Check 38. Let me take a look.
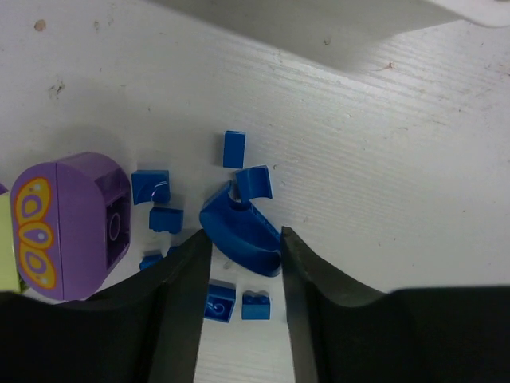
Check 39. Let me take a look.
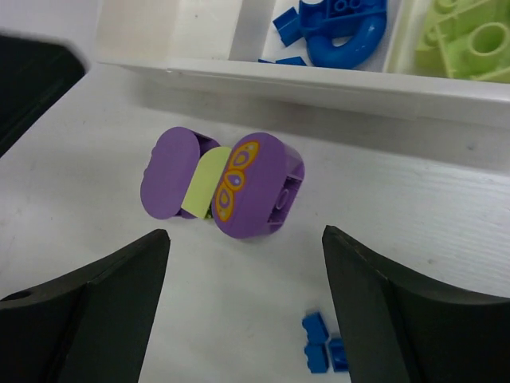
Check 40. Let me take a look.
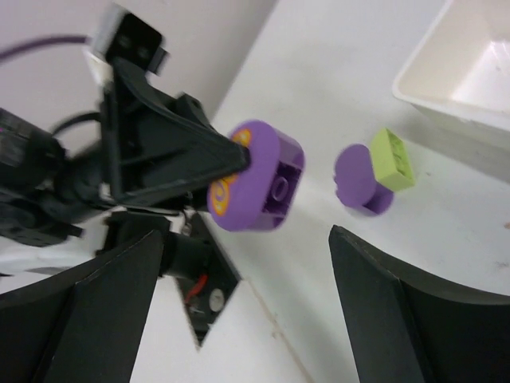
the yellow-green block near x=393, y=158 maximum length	6 cm
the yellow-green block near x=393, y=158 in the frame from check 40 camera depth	26 cm
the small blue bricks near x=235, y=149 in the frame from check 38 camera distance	14 cm
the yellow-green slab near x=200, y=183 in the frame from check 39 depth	19 cm
